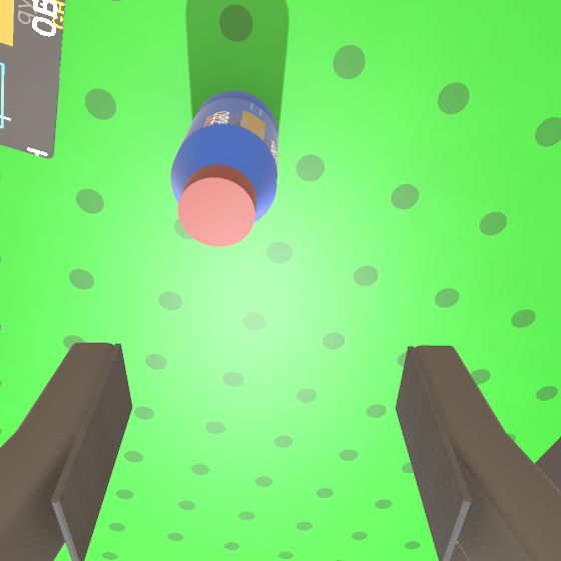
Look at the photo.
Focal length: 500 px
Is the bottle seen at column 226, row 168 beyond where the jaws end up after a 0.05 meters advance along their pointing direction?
Yes
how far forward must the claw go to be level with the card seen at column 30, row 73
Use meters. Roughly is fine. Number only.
0.19
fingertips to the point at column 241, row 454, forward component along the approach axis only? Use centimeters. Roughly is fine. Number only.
20
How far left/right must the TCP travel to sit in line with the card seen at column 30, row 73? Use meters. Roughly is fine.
0.12 to the left
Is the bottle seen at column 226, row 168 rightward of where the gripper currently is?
No
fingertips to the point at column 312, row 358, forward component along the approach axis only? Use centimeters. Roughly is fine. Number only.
20
